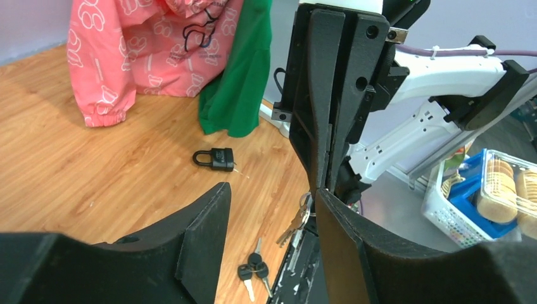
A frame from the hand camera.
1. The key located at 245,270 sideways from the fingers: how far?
Maybe 5.2 cm left.
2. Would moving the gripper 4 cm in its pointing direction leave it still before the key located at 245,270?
Yes
